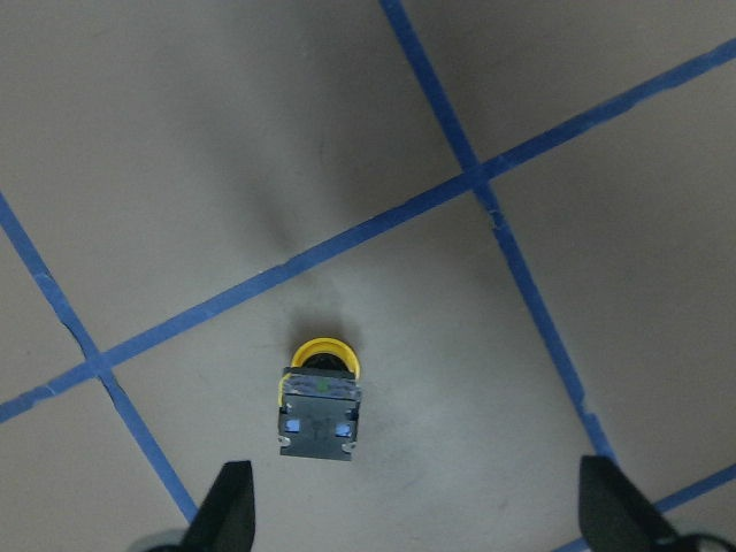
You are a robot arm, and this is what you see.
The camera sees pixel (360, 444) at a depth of 32.1 cm.
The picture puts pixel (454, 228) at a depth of 30.2 cm.
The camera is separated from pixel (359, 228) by 29.9 cm.
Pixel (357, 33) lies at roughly 28.2 cm from the camera.
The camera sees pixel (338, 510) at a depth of 32.7 cm.
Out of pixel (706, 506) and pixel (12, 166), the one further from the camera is pixel (706, 506).
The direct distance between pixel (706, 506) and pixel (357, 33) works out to 35.8 cm.
